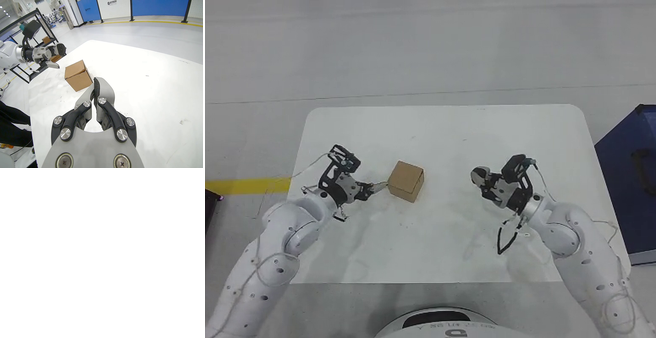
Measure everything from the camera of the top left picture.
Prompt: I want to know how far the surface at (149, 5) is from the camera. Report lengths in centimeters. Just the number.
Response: 177.2

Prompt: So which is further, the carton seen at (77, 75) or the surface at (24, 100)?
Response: surface at (24, 100)

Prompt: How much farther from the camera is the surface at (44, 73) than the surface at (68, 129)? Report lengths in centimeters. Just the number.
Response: 47.8

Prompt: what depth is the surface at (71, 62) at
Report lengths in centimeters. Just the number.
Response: 50.3

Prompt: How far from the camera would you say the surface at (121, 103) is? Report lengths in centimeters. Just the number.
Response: 24.1

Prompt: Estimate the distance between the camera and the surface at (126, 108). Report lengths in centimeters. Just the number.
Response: 22.6

